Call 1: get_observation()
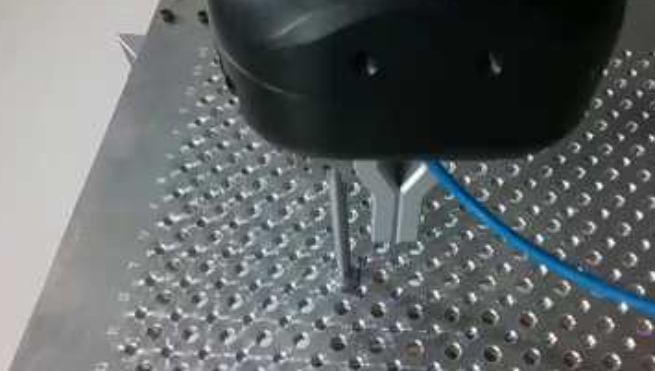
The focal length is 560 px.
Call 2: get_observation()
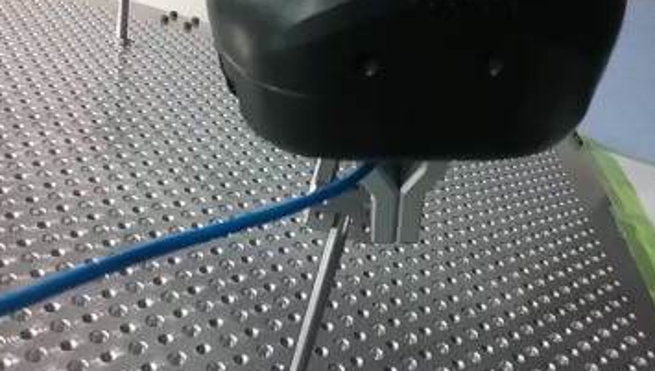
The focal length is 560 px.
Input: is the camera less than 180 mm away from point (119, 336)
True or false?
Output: False.
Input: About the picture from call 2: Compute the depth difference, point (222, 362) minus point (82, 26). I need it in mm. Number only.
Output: -364
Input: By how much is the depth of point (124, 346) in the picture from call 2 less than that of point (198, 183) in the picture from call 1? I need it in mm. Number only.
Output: 84
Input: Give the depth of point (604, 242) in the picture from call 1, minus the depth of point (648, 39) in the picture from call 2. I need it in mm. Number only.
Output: -658
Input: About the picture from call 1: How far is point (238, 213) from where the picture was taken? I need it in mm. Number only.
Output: 347
